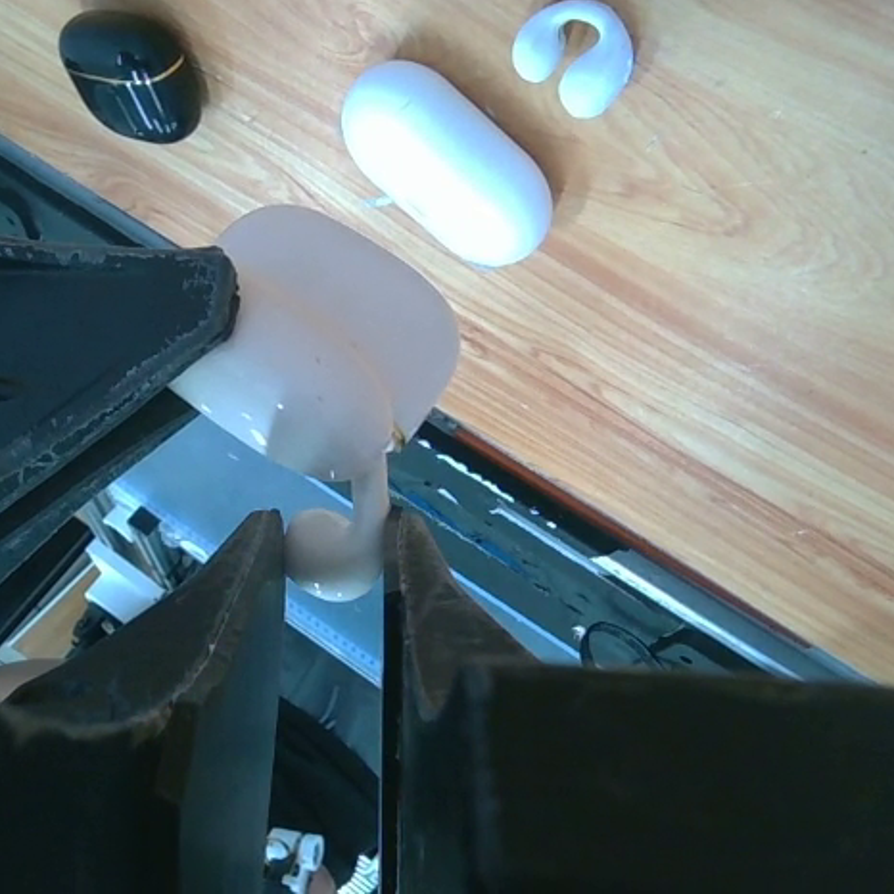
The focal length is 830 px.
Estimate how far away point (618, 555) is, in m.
0.377
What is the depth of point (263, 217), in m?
0.150
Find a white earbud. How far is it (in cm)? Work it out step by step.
Position in the image: (593, 83)
Opposite edges: (532, 17), (622, 85)
Apparent size = sqrt((622 - 532)^2 + (85 - 17)^2) = 113 px
True size ≈ 2.6 cm
Depth = focal length * true size / apparent size = 830 * 2.6 / 113 = 19.1 cm
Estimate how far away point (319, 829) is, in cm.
89.9
